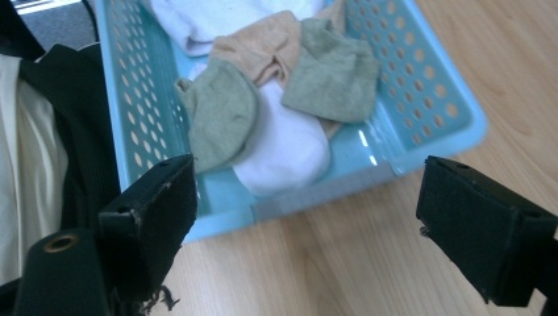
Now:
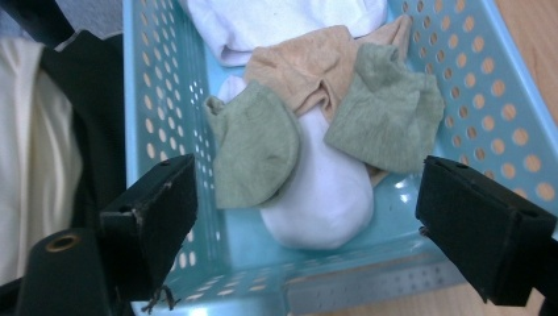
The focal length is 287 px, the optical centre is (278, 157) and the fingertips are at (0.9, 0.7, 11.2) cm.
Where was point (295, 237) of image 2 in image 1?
[265, 185]
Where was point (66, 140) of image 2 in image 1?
[50, 136]
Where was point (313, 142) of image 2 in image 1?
[272, 106]
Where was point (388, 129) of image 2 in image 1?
[333, 86]
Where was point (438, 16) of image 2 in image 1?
out of view
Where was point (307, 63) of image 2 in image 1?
[261, 45]
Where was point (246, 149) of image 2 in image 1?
[214, 115]
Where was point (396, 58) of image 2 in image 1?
[332, 28]
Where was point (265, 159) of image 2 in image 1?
[230, 120]
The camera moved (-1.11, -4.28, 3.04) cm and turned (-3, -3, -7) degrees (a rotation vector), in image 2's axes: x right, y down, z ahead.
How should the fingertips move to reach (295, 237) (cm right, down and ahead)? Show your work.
Match in image 1: (265, 185)
Lens distortion: small
Without the rotation = (265, 185) rotated by (3, 3, 7) degrees = (278, 169)
Disparity in y = 169 − 237 = -68 px
Pixels from centre = 169 − 157 = 12 px
Depth = (focal length × move down − pixels from centre × move ahead) ÷ disparity = (287 × (-4.28) − 12 × 3.04) ÷ (-68) = (-1228.36 − 36.48) ÷ (-68) = -1264.84 ÷ (-68) = 18.6 cm
Right of the camera = (x − centre x) × depth ÷ focal length = (295 − 278) × 18.6 ÷ 287 = 1.1 cm
Down from the camera = (y − centre y) × depth ÷ focal length = (237 − 157) × 18.6 ÷ 287 = 5.2 cm
From the fingertips = (right, down, depth) − fingertips = (1.1, 5.2, 18.6) − (0.9, 0.7, 11.2) = (0.2, 4.5, 7.4) cm
Between the fingers? no
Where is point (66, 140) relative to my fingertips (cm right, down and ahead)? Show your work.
Match in image 1: (50, 136)
Lens distortion: small
Without the rotation = (50, 136) rotated by (3, 3, 7) degrees = (77, 96)
Disparity in y = 96 − 140 = -44 px
Pixels from centre = 96 − 157 = -61 px
Depth = (focal length × move down − pixels from centre × move ahead) ÷ disparity = (287 × (-4.28) − (-61) × 3.04) ÷ (-44) = (-1228.36 − (-185.44)) ÷ (-44) = -1042.92 ÷ (-44) = 23.7 cm
Right of the camera ≈ -17.7 cm
Down from the camera ≈ -1.5 cm
From the fingertips = (right, down, depth) − fingertips = (-17.7, -1.5, 23.7) − (0.9, 0.7, 11.2) = (-18.6, -2.2, 12.5) cm
Between the fingers? no
